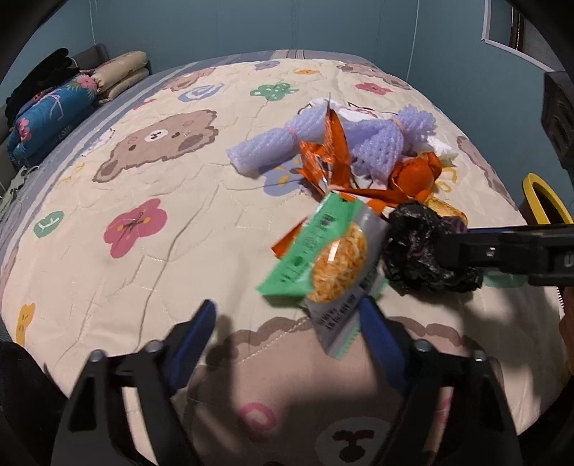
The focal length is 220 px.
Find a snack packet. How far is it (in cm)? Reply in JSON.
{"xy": [330, 265], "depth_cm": 10.3}
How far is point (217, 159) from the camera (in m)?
0.242
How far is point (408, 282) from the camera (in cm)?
13.1
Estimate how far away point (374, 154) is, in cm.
18.1
